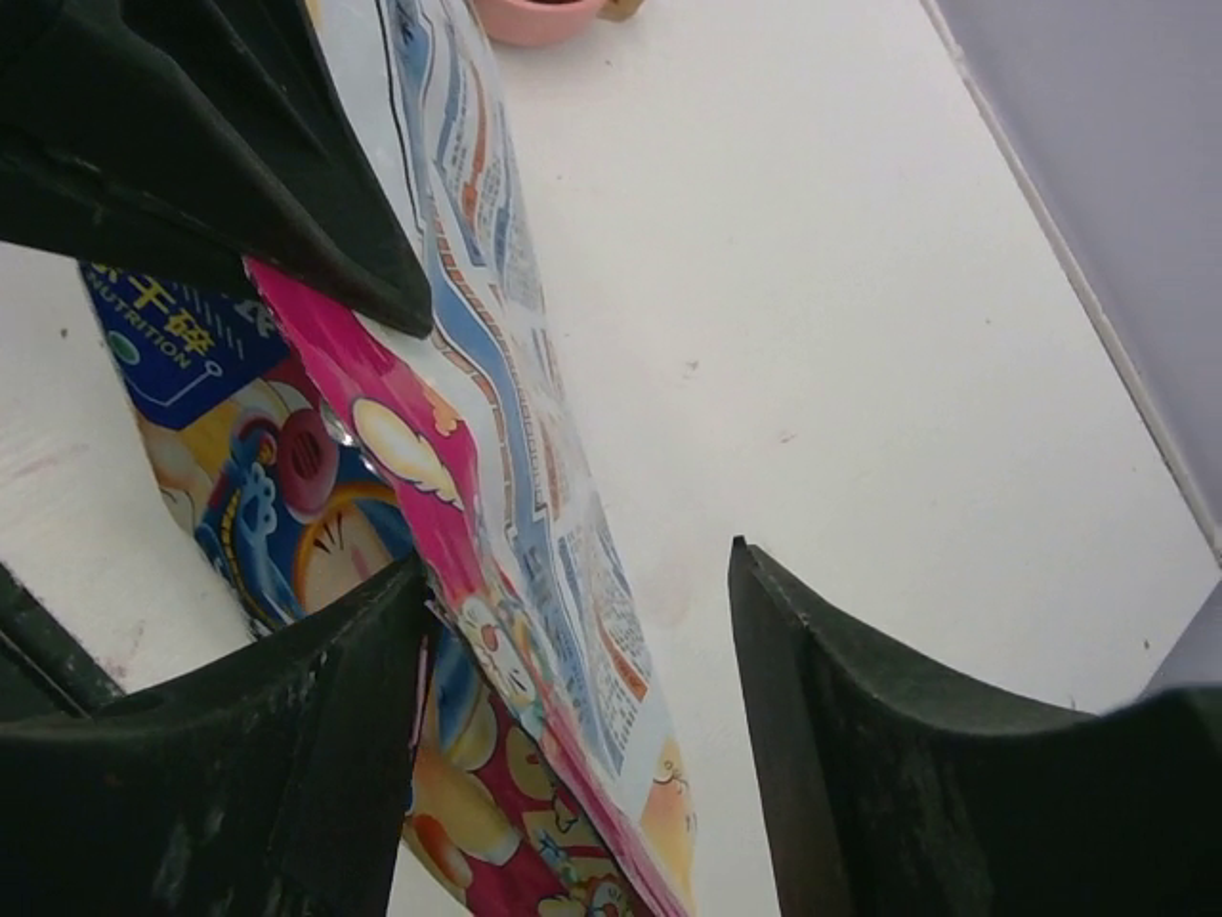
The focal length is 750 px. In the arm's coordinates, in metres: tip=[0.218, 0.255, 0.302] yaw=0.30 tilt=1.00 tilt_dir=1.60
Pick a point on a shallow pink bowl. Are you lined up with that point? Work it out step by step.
Shallow pink bowl: pixel (537, 33)
Where the gripper would land if lowered vertically: (401, 535)
Error right in the image: about 0.067 m
Error up in the image: about 0.286 m
Image right, in the arm's axes = (cos(yaw), sin(yaw)) = (cos(0.30), sin(0.30)) = (0.955, 0.296)
Image up, in the arm's axes = (-sin(yaw), cos(yaw)) = (-0.296, 0.955)
Move = error right * image right + error up * image up = 0.067 * (0.955, 0.296) + 0.286 * (-0.296, 0.955) = (-0.021, 0.293) m
Target = tip + move = (0.218, 0.255) + (-0.021, 0.293) = (0.197, 0.548) m
Length of the move = sqrt((-0.021)^2 + 0.293^2) = 0.294 m
Lined up (within 0.02 m)? 0.294 >= 0.02, so no
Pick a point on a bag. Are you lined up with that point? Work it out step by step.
Bag: pixel (325, 444)
Where the gripper would land if lowered vertically: (401, 535)
Error right in the image: about -0.046 m
Error up in the image: about 0.029 m
Image right, in the arm's axes = (cos(yaw), sin(yaw)) = (cos(0.30), sin(0.30)) = (0.955, 0.296)
Image up, in the arm's axes = (-sin(yaw), cos(yaw)) = (-0.296, 0.955)
Move = error right * image right + error up * image up = -0.046 * (0.955, 0.296) + 0.029 * (-0.296, 0.955) = (-0.053, 0.014) m
Target = tip + move = (0.218, 0.255) + (-0.053, 0.014) = (0.165, 0.269) m
Length of the move = sqrt((-0.053)^2 + 0.014^2) = 0.055 m
Lined up (within 0.02 m)? 0.055 >= 0.02, so no
